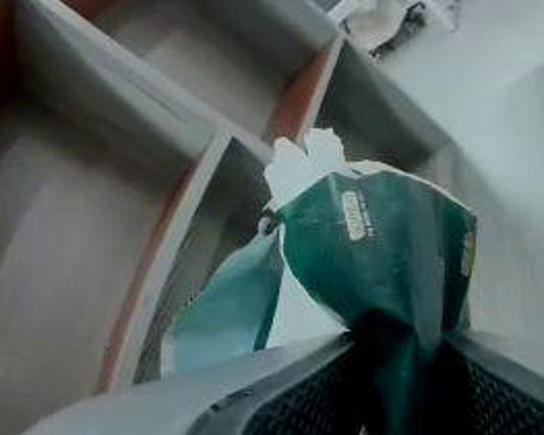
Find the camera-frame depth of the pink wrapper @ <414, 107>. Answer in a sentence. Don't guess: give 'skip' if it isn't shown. skip
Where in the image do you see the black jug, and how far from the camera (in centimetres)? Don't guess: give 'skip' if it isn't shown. skip
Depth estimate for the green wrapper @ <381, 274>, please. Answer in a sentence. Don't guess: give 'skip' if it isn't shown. The green wrapper @ <381, 274> sits 9.9 cm from the camera.
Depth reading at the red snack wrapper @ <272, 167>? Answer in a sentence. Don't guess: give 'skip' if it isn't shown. skip
